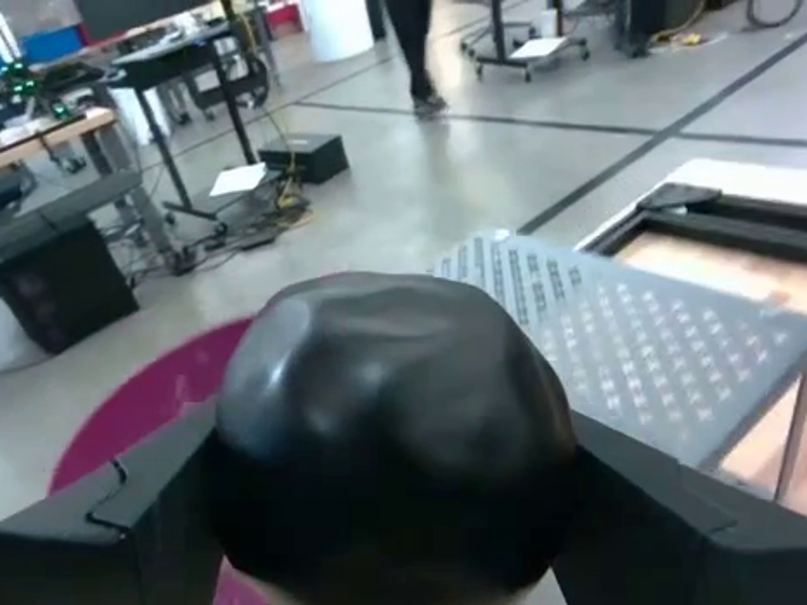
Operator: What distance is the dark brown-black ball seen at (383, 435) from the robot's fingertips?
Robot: 1.5in
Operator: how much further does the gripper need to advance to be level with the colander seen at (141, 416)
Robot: 5.1in
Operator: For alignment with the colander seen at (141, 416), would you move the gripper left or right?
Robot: Left
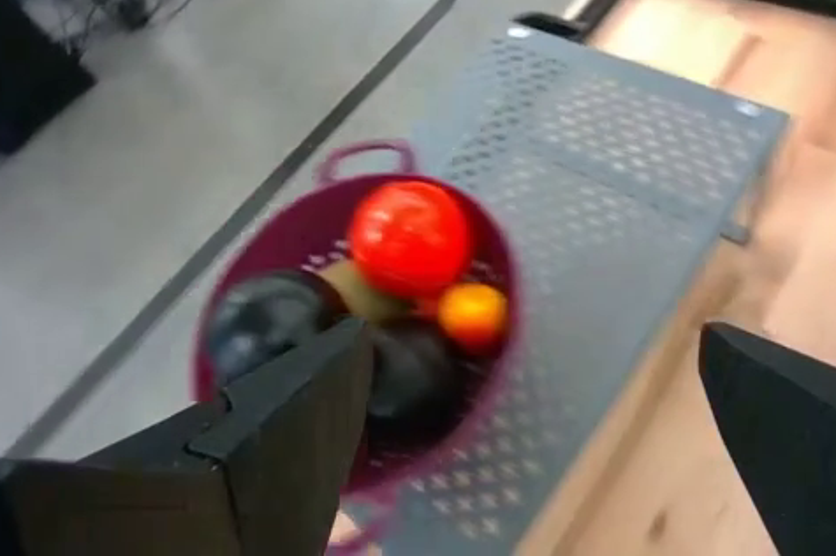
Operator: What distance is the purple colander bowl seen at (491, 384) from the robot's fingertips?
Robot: 4.7in
